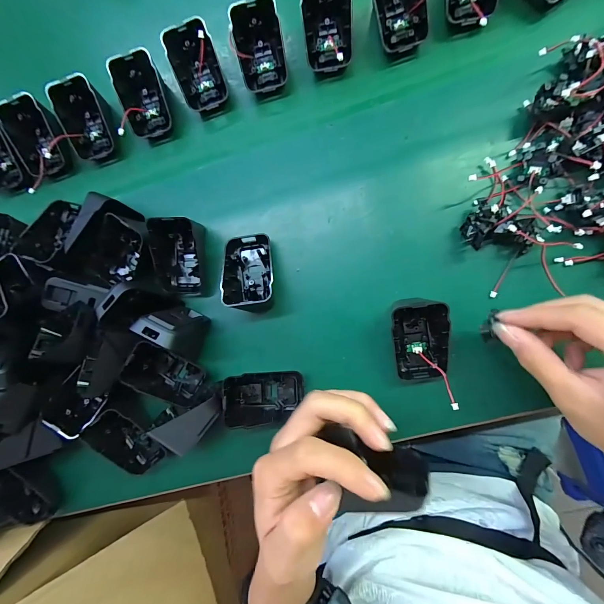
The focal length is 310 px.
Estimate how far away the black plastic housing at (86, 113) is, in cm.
31.2
